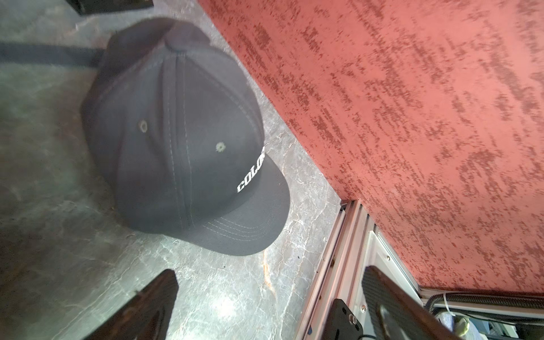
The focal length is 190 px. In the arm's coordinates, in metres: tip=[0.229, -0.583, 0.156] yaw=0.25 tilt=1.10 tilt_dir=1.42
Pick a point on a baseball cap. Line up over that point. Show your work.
Baseball cap: at (172, 119)
Where the gripper would land: (186, 278)
Offset right in the image ≈ -0.058 m
Offset up in the image ≈ 0.090 m
Image right, in the arm's axes = (cos(yaw), sin(yaw)) = (cos(0.25), sin(0.25)) = (0.969, 0.247)
Image up, in the arm's axes = (-sin(yaw), cos(yaw)) = (-0.247, 0.969)
Move = offset right × image right + offset up × image up = -0.058 × (0.969, 0.247) + 0.090 × (-0.247, 0.969) = (-0.078, 0.073) m
Target = tip + move = (0.229, -0.583) + (-0.078, 0.073) = (0.151, -0.510) m
Distance to move = √((-0.078)² + 0.073²) = 0.107 m
Lined up already (within 0.02 m)? 0.107 ≥ 0.02, so no
